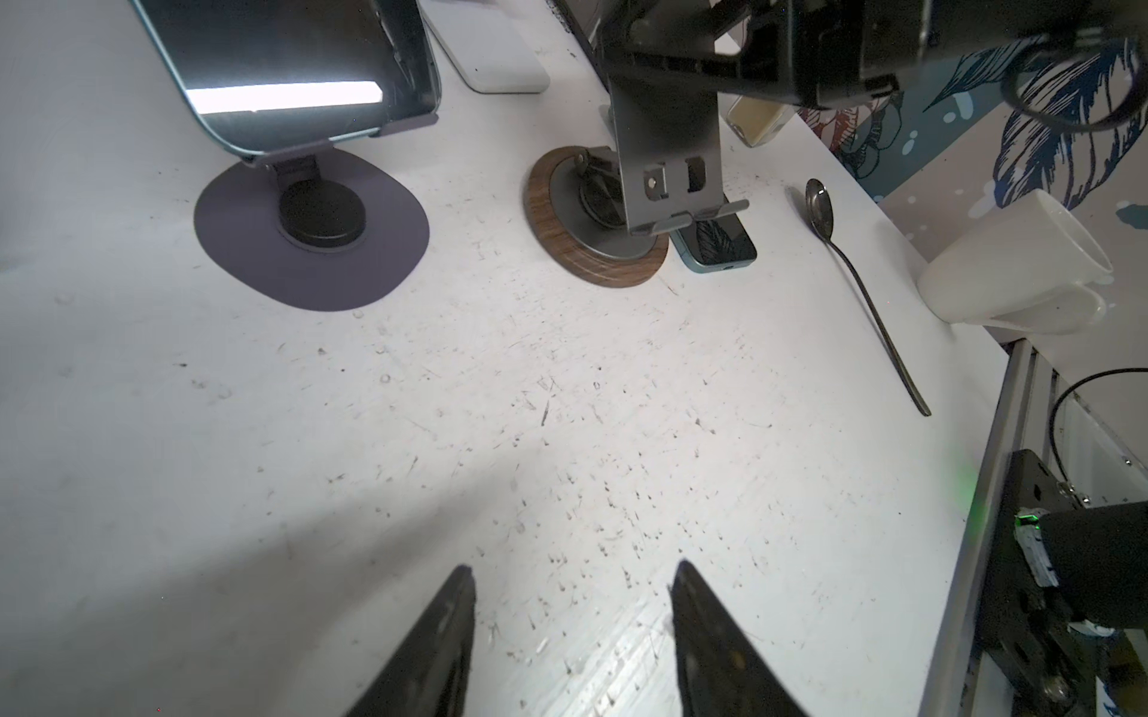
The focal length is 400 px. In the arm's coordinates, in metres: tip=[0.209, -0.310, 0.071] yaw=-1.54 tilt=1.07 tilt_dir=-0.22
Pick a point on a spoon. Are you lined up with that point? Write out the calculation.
Spoon: pixel (819, 207)
Going straight down, the gripper lands at: (501, 590)
Error right in the image ≈ 0.261 m
Error up in the image ≈ 0.283 m
Image right, in the arm's axes = (cos(yaw), sin(yaw)) = (cos(-1.54), sin(-1.54)) = (0.031, -1.000)
Image up, in the arm's axes = (-sin(yaw), cos(yaw)) = (1.000, 0.031)
Move = error right × image right + error up × image up = 0.261 × (0.031, -1.000) + 0.283 × (1.000, 0.031) = (0.291, -0.252) m
New position = tip + move = (0.209, -0.310) + (0.291, -0.252) = (0.500, -0.562) m
Length of the move = √(0.291² + (-0.252)²) = 0.385 m
Lined up (within 0.02 m)? 0.385 ≥ 0.02, so no
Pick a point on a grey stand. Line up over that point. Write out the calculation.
Grey stand: pixel (341, 279)
Going straight down, the gripper lands at: (501, 590)
Error right in the image ≈ -0.080 m
Error up in the image ≈ 0.106 m
Image right, in the arm's axes = (cos(yaw), sin(yaw)) = (cos(-1.54), sin(-1.54)) = (0.031, -1.000)
Image up, in the arm's axes = (-sin(yaw), cos(yaw)) = (1.000, 0.031)
Move = error right × image right + error up × image up = -0.080 × (0.031, -1.000) + 0.106 × (1.000, 0.031) = (0.104, 0.083) m
New position = tip + move = (0.209, -0.310) + (0.104, 0.083) = (0.313, -0.227) m
Length of the move = √(0.104² + 0.083²) = 0.133 m
Already lined up (within 0.02 m)? 0.133 ≥ 0.02, so no
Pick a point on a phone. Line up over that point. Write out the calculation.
Phone: pixel (715, 247)
Going straight down, the gripper lands at: (501, 590)
Error right in the image ≈ 0.132 m
Error up in the image ≈ 0.197 m
Image right, in the arm's axes = (cos(yaw), sin(yaw)) = (cos(-1.54), sin(-1.54)) = (0.031, -1.000)
Image up, in the arm's axes = (-sin(yaw), cos(yaw)) = (1.000, 0.031)
Move = error right × image right + error up × image up = 0.132 × (0.031, -1.000) + 0.197 × (1.000, 0.031) = (0.201, -0.126) m
New position = tip + move = (0.209, -0.310) + (0.201, -0.126) = (0.410, -0.436) m
Length of the move = √(0.201² + (-0.126)²) = 0.237 m
Already lined up (within 0.02 m)? 0.237 ≥ 0.02, so no
